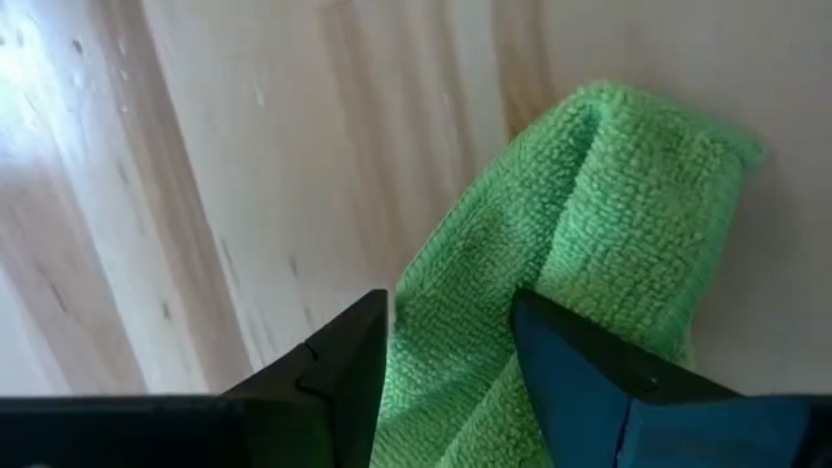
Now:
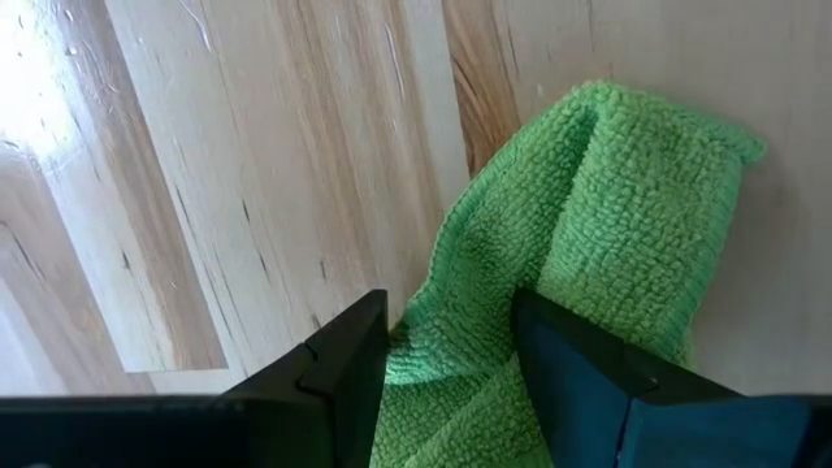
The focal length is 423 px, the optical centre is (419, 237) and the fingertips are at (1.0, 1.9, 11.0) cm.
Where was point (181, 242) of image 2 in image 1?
[209, 244]
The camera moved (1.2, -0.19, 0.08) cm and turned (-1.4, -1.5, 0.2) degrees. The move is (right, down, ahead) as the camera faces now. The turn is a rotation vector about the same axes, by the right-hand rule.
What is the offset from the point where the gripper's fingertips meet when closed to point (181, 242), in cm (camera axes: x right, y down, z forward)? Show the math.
Same point in image 1: (209, 244)
Lens distortion: small
Without the rotation = (209, 244) rotated by (1.4, 1.5, -0.2) degrees = (223, 234)
Disparity in x = 223 - 181 = 42 px
Pixels from centre = 223 - 419 = -196 px
Depth = (focal length * move right - pixels from centre * move ahead) / disparity = (423 * 1.2 - (-196) * 0.08) / 42 = (507.6 - (-15.68)) / 42 = 523.28 / 42 = 12.5 cm
Right of the camera = (x - centre x) * depth / focal length = (181 - 419) * 12.5 / 423 = -7.0 cm
Down from the camera = (y - centre y) * depth / focal length = (242 - 237) * 12.5 / 423 = 0.1 cm
Offset = (right, down, depth) - fingertips = (-7.0, 0.1, 12.5) - (1.0, 1.9, 11.0) = (-8.0, -1.8, 1.5) cm
Between the fingers? no
